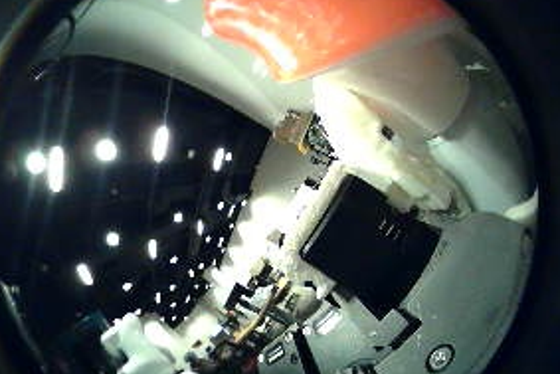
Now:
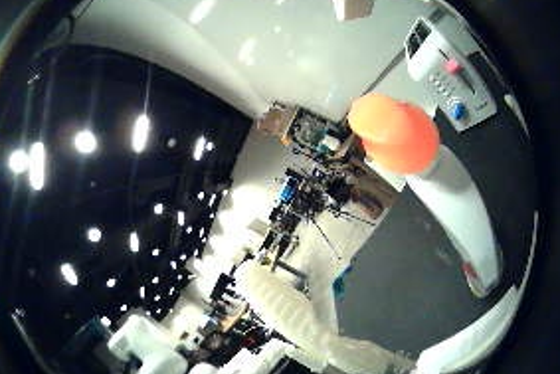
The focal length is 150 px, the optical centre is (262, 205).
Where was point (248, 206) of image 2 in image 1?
[267, 218]
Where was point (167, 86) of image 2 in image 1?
[185, 100]
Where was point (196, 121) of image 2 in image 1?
[215, 134]
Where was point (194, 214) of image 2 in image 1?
[214, 224]
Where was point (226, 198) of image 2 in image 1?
[245, 209]
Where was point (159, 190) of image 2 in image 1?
[178, 200]
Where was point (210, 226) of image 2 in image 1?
[229, 236]
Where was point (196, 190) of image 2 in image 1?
[216, 201]
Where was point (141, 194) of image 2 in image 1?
[160, 203]
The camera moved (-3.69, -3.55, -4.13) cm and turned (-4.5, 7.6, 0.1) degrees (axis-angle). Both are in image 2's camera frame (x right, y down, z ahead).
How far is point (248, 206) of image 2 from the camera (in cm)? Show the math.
In image 1: (267, 218)
Lens distortion: small
Without the rotation = (267, 218) rotated by (4.5, -7.6, -0.1) degrees = (247, 206)
Disparity in x = 247 - 248 = -1 px, too small to triangulate
Estimated depth ~ 683.9 cm
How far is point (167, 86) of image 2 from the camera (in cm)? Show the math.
In image 1: (185, 100)
Lens distortion: too large to triangulate
Estimated depth ~ 227.0 cm
